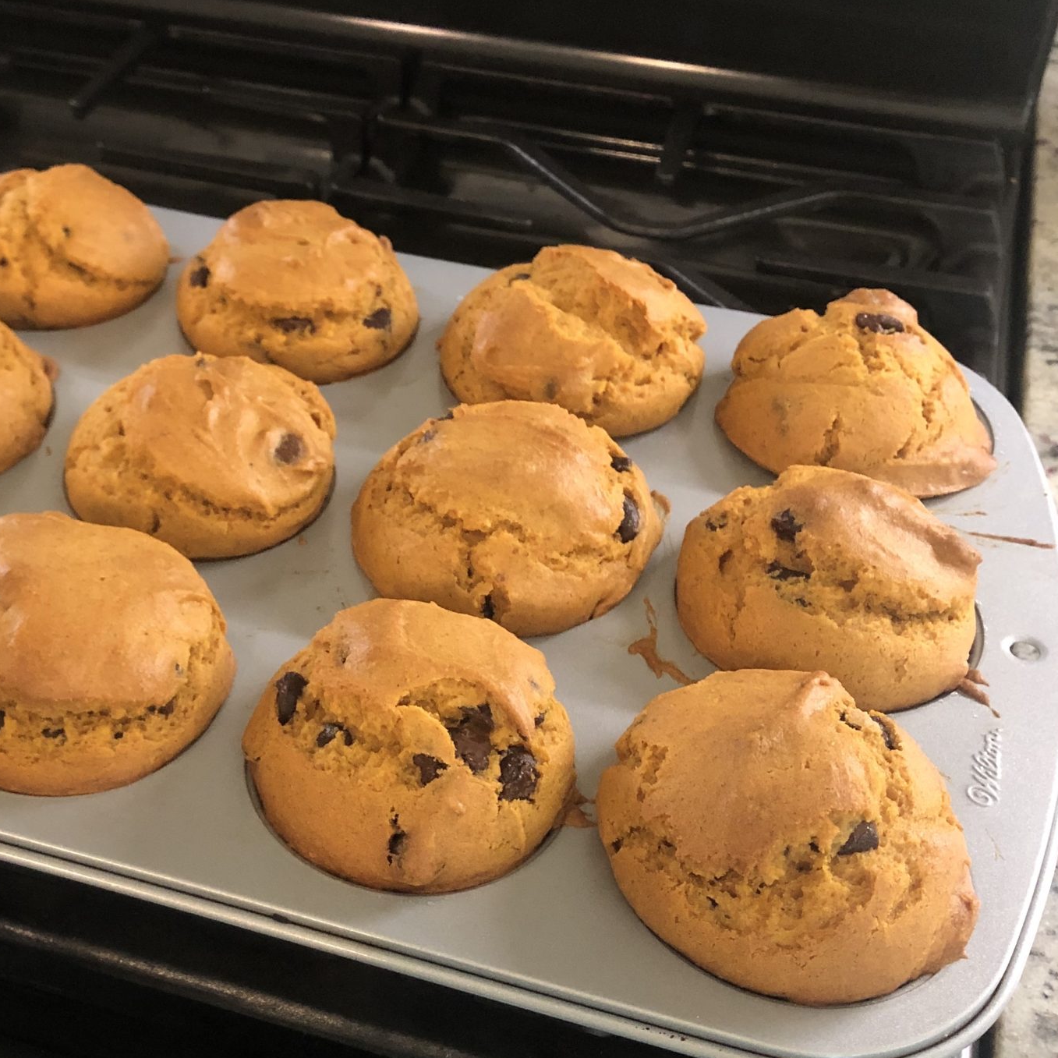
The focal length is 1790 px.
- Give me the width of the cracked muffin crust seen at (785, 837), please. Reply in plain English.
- 78 mm or so.
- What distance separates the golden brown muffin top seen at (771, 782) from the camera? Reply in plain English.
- 348 mm.
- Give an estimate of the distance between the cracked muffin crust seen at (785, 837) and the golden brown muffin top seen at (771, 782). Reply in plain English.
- About 11 mm.
